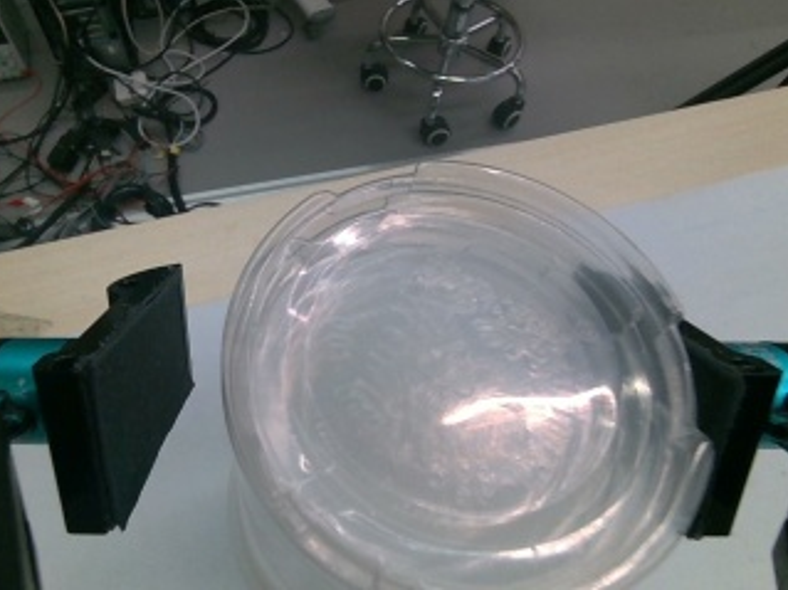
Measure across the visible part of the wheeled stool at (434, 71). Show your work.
Actual size ≈ 35.9 cm
Edge pixels: (361, 71), (519, 71)
Apparent size = 519 - 361 = 158 px
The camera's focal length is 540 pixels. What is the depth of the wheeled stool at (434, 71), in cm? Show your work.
Depth = focal length * actual size / apparent size = 540 * 35.9 / 158 = 122.7 cm
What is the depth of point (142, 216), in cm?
107.7
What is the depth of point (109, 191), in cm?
109.8
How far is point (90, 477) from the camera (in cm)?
7.2
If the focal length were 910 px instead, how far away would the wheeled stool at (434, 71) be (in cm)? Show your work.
Depth = focal length * actual size / apparent size = 910 * 35.9 / 158 = 206.8 cm
